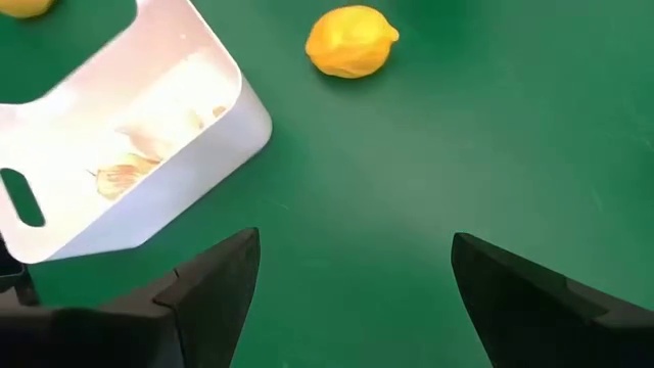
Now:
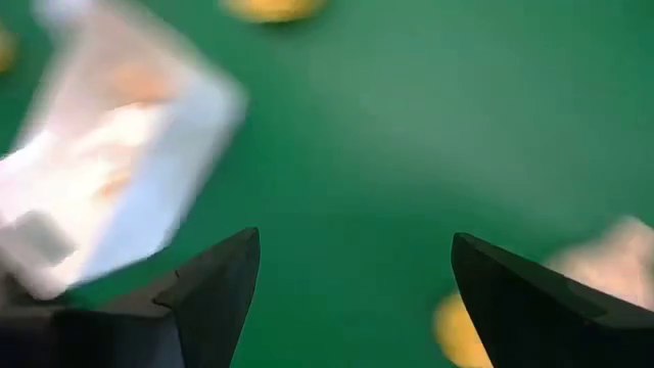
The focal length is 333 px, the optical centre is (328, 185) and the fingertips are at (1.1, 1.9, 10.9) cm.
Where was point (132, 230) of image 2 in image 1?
[128, 222]
